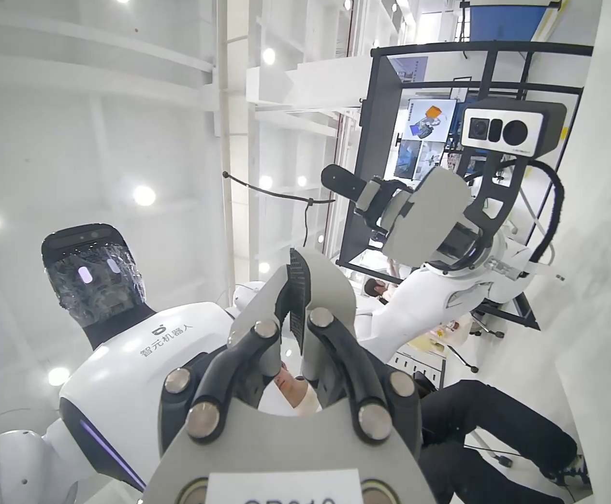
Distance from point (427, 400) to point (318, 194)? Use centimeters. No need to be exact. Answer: 480
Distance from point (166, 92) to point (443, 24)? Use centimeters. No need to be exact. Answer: 456
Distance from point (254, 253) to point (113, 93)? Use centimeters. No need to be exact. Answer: 274
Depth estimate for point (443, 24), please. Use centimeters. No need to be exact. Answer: 361
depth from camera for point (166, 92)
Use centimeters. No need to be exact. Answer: 275
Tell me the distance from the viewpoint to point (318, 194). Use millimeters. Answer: 5325
